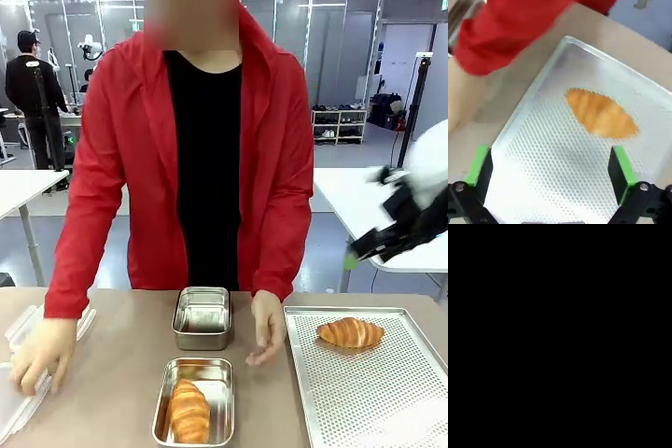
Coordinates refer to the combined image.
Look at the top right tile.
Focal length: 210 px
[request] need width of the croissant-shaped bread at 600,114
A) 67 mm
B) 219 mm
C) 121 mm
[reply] A)
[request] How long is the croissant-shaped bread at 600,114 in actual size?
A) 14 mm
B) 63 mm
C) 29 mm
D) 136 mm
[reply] D)
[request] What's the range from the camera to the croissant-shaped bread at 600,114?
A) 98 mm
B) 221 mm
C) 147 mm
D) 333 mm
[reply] D)
